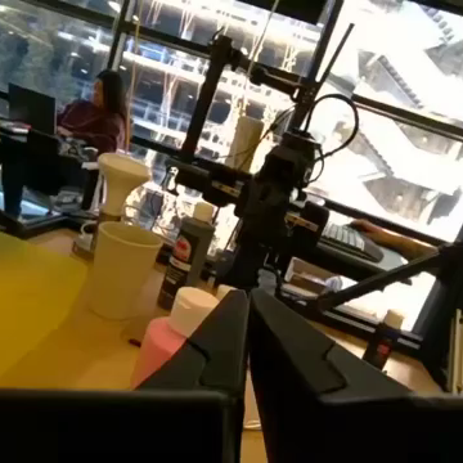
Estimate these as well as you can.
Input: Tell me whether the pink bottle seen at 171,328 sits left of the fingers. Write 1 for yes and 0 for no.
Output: 1
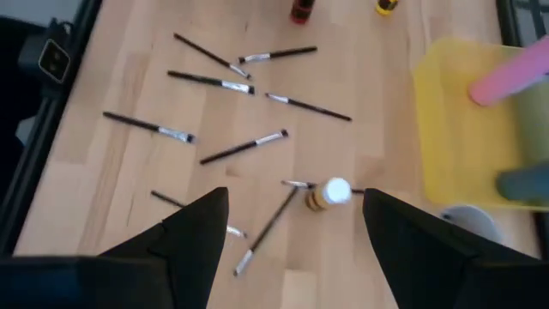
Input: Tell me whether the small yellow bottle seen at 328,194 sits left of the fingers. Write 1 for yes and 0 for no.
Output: 0
